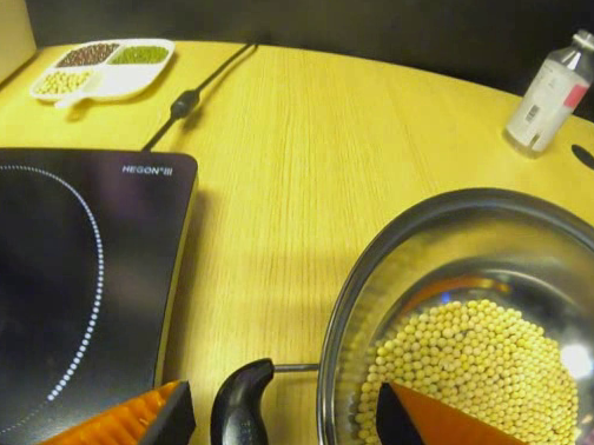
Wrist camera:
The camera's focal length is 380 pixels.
In this picture, how far from the camera is pixel (406, 167)? Tell me briefly.
Answer: Looks like 328 mm.
In this picture, how far from the camera is the counter located at (289, 158)? Tell me briefly.
Answer: Looks like 310 mm.
In this picture, how far from the camera is the induction cooktop located at (6, 276)? Tell me briefly.
Answer: Looks like 156 mm.
In this picture, how far from the camera is the pot located at (489, 346)? Tell me briefly.
Answer: Looks like 202 mm.
In this picture, how far from the camera is pixel (463, 438)? Tell me briefly.
Answer: Looks like 92 mm.
In this picture, how far from the camera is pixel (165, 394)? Tell me briefly.
Answer: Looks like 123 mm.
